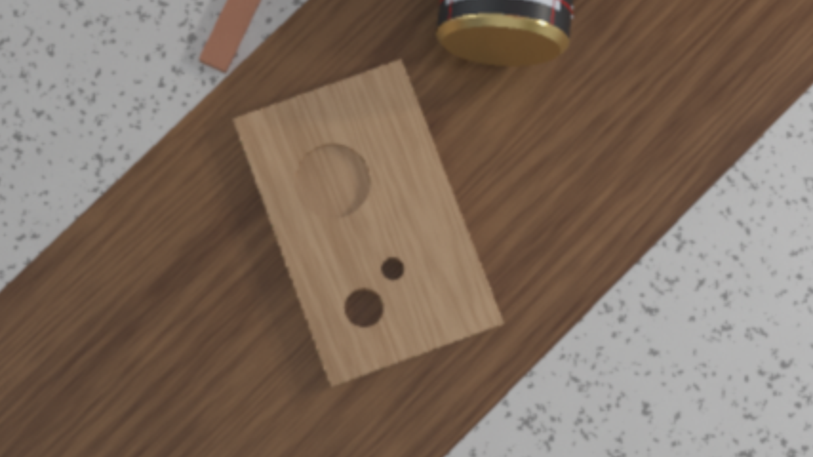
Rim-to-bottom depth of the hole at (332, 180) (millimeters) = 5
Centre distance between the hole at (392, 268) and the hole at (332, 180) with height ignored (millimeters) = 61
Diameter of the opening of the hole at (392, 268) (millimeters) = 14
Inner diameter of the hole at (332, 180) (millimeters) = 44
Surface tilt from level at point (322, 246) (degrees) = 0
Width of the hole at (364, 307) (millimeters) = 23
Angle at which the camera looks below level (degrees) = 79
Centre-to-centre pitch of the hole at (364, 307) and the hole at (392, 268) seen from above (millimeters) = 28
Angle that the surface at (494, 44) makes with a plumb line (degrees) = 0
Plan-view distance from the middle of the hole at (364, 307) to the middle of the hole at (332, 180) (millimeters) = 75
